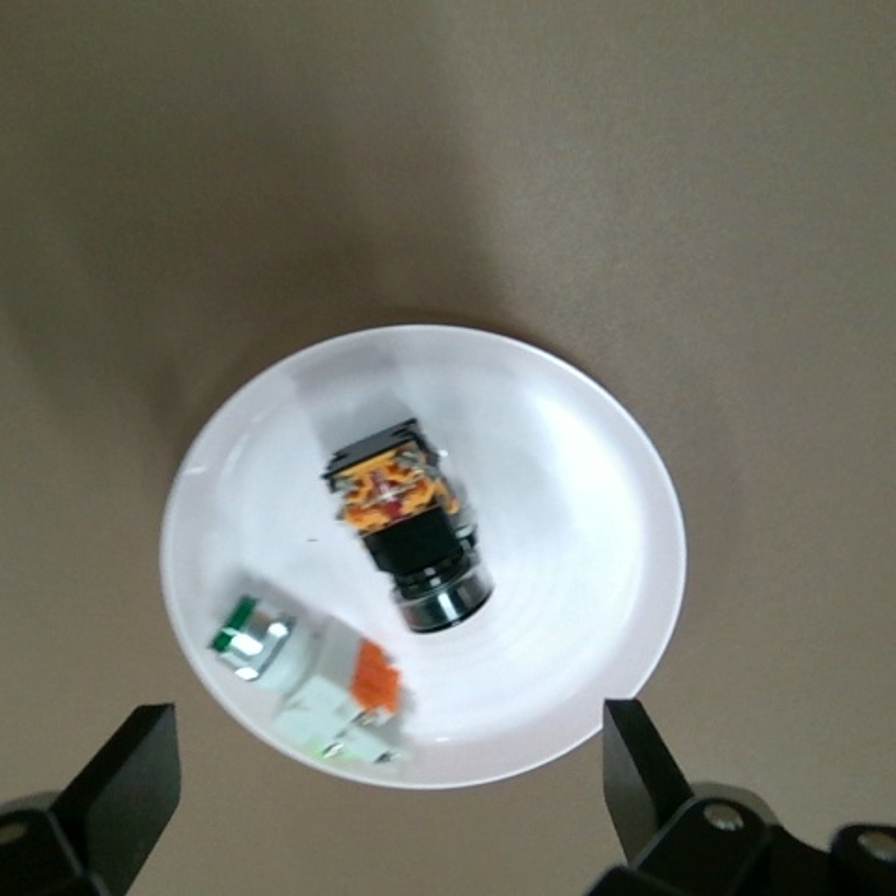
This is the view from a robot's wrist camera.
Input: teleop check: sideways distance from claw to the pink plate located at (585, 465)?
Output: About 6.3 centimeters to the right.
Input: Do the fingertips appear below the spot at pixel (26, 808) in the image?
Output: No.
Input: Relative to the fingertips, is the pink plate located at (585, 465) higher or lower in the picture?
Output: In the picture, the pink plate located at (585, 465) appears higher than the fingertips.
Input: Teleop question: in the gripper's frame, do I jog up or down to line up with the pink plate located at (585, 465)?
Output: Go up.
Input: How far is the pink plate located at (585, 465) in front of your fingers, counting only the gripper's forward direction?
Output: The pink plate located at (585, 465): 9.5 centimeters.
